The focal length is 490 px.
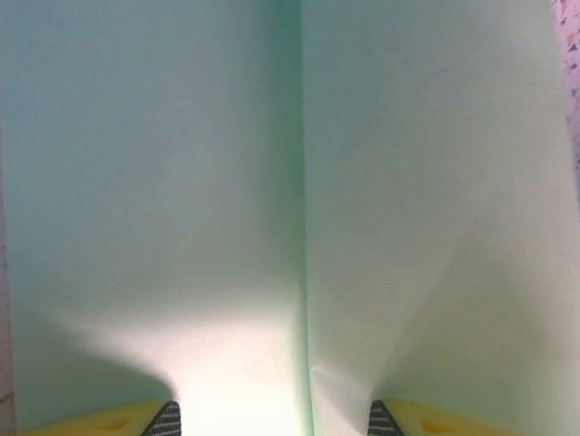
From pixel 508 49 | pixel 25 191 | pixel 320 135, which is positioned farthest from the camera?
pixel 508 49

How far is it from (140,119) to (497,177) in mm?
89

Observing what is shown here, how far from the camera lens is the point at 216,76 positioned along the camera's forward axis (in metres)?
0.070

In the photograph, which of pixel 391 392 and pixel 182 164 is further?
pixel 391 392

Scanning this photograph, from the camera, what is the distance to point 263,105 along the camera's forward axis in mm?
76

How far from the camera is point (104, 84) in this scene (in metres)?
0.061

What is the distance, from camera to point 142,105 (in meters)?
0.065

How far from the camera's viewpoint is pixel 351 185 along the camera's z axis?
9.3 cm

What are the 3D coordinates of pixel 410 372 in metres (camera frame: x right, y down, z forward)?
(0.029, 0.038, 0.120)

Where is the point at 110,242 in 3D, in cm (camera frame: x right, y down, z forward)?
(-2.6, 0.3, 7.0)

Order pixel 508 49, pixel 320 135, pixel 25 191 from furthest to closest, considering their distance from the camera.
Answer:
pixel 508 49 > pixel 320 135 > pixel 25 191

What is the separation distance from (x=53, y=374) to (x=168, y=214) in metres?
0.031

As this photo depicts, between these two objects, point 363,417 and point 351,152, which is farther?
point 363,417

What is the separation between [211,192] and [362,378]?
61 mm

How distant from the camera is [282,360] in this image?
0.101 metres

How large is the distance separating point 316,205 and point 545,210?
0.087 m

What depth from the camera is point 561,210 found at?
150 millimetres

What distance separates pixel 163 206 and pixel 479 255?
0.089m

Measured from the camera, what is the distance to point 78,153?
0.062 meters

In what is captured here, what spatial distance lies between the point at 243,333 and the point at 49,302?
0.036 meters

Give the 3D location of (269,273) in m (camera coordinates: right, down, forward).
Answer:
(-0.004, 0.010, 0.090)

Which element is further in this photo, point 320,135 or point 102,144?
point 320,135

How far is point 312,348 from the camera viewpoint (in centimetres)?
10.4
